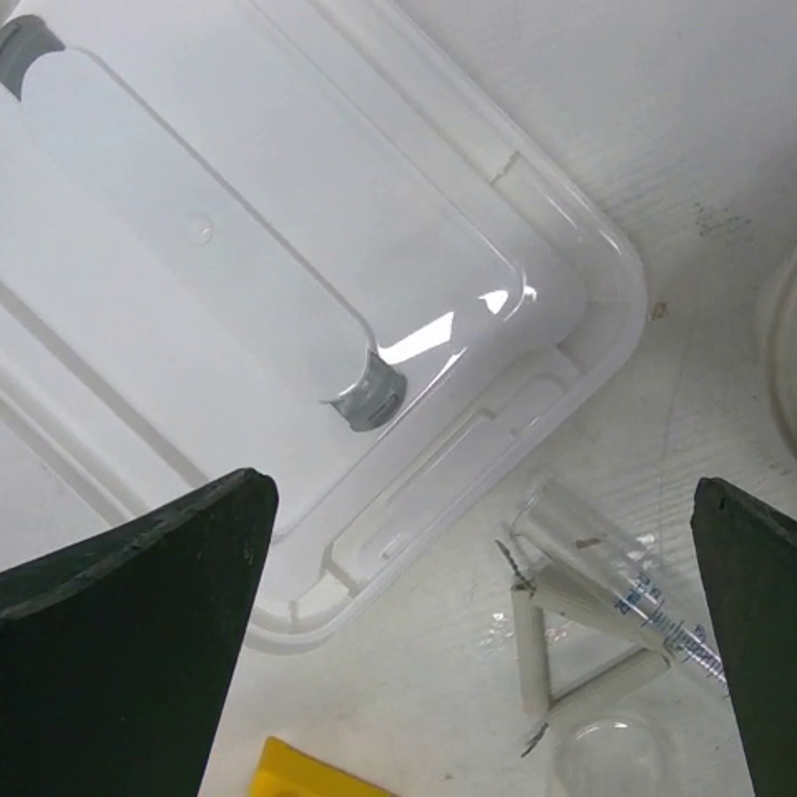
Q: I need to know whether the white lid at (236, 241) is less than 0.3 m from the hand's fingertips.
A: yes
